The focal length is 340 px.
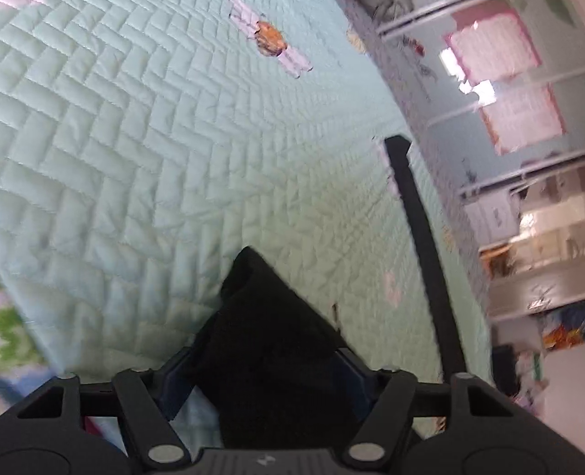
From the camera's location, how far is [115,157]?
0.155 m

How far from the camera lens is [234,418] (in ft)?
0.509

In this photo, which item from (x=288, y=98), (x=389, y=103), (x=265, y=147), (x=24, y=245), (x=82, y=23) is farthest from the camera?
(x=389, y=103)

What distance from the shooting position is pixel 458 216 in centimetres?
126.5

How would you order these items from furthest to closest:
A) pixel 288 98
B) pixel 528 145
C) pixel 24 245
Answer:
pixel 528 145, pixel 288 98, pixel 24 245

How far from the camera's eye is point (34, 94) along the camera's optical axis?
0.123 m

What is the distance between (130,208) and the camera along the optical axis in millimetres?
155

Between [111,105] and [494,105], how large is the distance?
99.70 inches

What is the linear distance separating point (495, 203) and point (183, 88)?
8.448 feet

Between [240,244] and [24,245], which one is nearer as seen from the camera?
[24,245]

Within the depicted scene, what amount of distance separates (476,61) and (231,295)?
2.507 m

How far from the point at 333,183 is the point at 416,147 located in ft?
2.231

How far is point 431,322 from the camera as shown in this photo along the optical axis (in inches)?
20.13

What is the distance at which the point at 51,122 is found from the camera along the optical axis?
0.129 metres

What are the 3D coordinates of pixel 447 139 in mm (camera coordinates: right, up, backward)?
(1127, 730, -2245)

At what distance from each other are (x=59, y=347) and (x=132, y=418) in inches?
2.62

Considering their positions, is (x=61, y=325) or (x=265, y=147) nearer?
(x=61, y=325)

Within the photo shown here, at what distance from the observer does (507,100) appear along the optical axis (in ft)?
6.286

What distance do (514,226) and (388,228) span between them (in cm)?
237.9

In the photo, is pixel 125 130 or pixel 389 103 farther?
pixel 389 103

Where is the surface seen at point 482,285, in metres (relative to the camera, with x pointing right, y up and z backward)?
(0.890, -0.198, -1.410)

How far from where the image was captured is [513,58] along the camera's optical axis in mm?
1755

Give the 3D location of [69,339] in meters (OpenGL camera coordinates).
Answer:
(-0.088, -0.039, -0.111)
